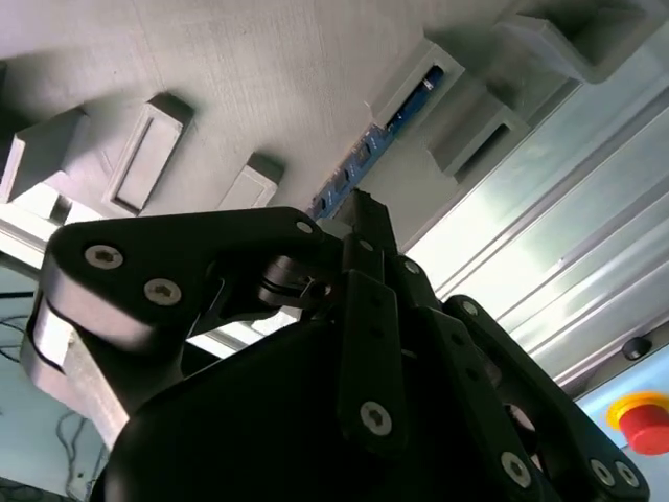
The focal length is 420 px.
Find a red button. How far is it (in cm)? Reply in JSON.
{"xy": [644, 424], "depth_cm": 22.9}
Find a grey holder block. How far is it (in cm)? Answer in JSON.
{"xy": [165, 117], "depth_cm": 17.2}
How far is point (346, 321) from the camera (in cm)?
8.6
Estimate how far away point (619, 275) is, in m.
0.23
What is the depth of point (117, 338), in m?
0.07
